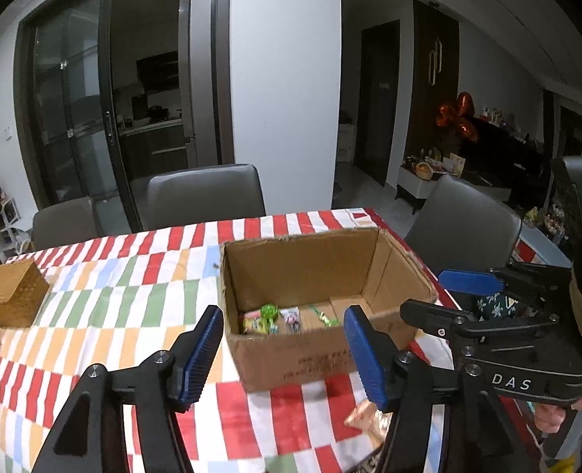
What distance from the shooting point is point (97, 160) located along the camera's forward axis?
1.170 m

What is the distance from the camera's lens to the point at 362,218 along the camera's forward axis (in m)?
0.676

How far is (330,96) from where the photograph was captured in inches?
47.16

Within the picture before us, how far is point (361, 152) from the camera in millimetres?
3296

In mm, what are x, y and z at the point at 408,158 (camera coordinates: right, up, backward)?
(1216, 809, -2219)

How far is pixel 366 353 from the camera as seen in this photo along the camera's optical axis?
3.52 inches

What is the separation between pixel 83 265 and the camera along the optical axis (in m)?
0.472

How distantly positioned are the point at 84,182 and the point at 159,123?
5.983ft

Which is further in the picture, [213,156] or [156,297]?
[213,156]

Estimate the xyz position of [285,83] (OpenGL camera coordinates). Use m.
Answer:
(-0.024, 0.815, -1.114)

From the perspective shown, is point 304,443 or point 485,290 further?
point 304,443

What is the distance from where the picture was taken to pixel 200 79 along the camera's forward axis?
1.127 m

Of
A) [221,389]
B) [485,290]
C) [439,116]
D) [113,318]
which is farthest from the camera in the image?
[439,116]

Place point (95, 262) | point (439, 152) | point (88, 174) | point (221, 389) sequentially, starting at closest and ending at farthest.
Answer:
point (221, 389) → point (95, 262) → point (88, 174) → point (439, 152)

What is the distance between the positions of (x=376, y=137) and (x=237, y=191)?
8.868 ft

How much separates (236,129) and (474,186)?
1.146 meters

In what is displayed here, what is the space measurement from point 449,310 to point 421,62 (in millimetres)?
2672

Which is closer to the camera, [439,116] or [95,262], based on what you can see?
[95,262]

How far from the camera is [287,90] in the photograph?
1141 mm

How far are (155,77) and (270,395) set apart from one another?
372.9 centimetres

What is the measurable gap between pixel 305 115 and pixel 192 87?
0.714 metres

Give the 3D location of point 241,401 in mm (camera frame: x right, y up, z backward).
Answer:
(-65, -220, -268)

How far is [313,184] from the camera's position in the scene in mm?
1494
